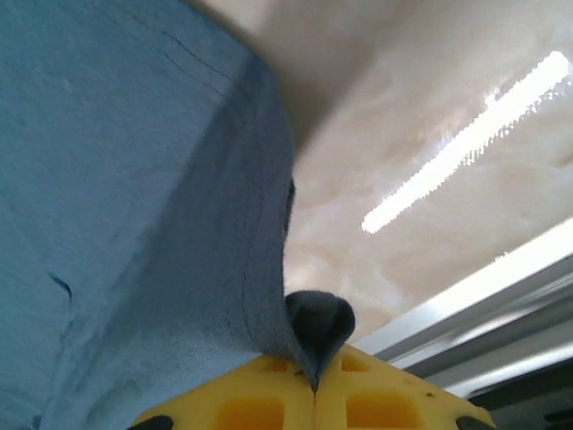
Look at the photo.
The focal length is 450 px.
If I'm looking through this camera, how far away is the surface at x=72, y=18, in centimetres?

Close to 14.4 centimetres.

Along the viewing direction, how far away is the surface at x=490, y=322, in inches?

Somewhere near 6.6 inches.

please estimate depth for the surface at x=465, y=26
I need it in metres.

Maybe 0.104 metres.

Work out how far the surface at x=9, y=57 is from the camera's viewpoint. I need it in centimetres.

16.4 centimetres.

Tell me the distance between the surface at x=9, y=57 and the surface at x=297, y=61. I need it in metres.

It comes to 0.110 metres.

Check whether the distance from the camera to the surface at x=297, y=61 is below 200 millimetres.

yes

